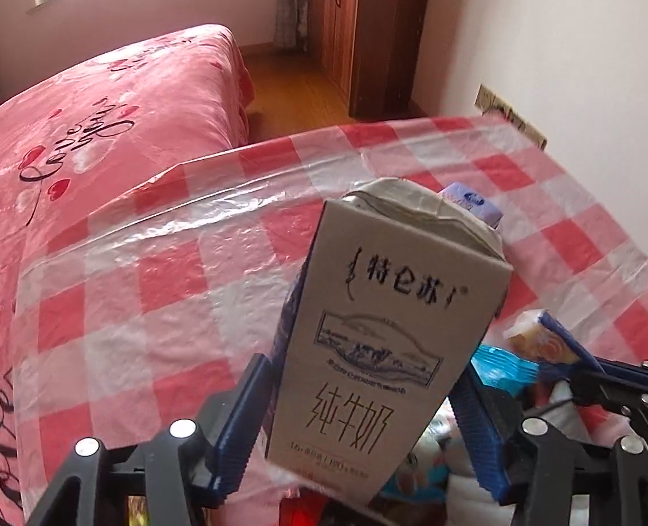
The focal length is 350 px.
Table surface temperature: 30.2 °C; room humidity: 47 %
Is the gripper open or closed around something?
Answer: The gripper is closed around a carton.
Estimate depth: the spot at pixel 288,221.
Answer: Around 28.9 cm.
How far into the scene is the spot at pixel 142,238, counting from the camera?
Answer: The depth is 28.2 cm.
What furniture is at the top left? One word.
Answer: Bed
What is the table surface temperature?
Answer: The table surface temperature is 30.2 °C.
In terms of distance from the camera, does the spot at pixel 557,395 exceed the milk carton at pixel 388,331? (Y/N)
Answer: Y.
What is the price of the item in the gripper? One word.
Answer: Unknown
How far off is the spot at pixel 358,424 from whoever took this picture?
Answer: Depth: 10.9 cm.
